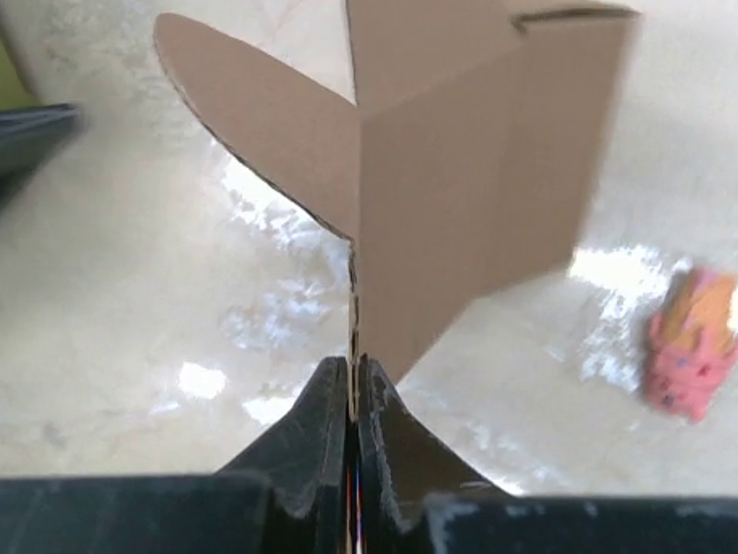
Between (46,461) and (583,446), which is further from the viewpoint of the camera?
(46,461)

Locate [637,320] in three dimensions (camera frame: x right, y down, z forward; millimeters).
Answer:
(141, 23, 335)

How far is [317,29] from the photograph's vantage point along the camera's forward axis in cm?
39.7

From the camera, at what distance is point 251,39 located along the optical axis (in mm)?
409

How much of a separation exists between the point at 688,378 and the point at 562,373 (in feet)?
0.214

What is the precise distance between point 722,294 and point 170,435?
0.327 m

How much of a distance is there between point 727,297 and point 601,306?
0.062 m

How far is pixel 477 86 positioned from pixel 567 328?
21.1 cm

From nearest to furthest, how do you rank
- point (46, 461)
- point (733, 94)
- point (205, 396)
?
point (733, 94) < point (205, 396) < point (46, 461)

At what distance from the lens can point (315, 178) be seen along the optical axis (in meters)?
0.127

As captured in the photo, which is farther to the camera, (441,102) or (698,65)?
(698,65)

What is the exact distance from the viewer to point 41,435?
434 millimetres

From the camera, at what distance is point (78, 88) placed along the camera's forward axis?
1.459ft

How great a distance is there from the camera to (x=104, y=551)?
31 mm

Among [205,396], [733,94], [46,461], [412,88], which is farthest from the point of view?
[46,461]

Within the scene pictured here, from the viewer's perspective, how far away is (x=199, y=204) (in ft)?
1.351

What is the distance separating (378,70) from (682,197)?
0.812ft

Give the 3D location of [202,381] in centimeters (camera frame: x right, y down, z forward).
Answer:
(-10.6, 6.7, 40.3)

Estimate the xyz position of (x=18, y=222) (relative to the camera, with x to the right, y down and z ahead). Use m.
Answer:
(-0.253, -0.039, 0.451)

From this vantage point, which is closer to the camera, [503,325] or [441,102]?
[441,102]

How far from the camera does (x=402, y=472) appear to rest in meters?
0.079

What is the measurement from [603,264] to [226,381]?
23.4cm

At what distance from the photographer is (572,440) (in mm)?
339
